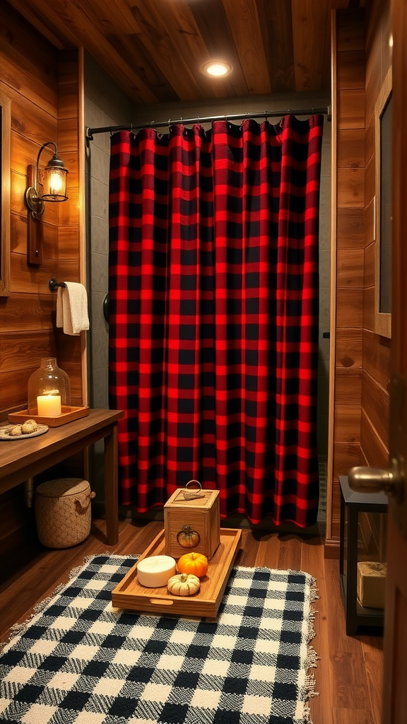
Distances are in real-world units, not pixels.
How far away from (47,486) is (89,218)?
136 centimetres

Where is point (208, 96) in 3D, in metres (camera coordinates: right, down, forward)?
(0.03, -1.64, 3.40)

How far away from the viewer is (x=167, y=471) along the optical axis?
281 centimetres

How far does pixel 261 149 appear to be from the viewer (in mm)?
2617

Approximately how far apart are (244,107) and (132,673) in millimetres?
3099

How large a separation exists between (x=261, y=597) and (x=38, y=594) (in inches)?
33.9

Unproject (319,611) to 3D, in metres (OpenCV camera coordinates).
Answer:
(0.43, 0.91, 2.02)

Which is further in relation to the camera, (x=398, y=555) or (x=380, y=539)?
(x=380, y=539)

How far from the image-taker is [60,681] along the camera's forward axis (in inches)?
64.0

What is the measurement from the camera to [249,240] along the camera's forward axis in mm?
2664

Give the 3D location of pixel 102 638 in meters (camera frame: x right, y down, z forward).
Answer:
(-0.34, 0.92, 1.83)

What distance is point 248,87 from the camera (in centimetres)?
325

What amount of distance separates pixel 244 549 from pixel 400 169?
86.0 inches

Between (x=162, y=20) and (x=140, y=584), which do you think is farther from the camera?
(x=162, y=20)

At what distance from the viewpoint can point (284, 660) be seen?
1.72 meters

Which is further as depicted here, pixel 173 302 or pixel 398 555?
pixel 173 302

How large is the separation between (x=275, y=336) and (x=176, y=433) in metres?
0.69

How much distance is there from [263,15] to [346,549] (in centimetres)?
224

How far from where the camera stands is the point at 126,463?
111 inches

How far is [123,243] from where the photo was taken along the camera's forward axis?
277 cm

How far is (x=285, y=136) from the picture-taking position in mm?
2557

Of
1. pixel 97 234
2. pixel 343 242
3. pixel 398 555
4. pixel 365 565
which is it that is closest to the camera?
pixel 398 555

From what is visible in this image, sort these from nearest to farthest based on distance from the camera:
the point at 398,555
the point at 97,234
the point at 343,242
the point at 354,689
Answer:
the point at 398,555 → the point at 354,689 → the point at 343,242 → the point at 97,234
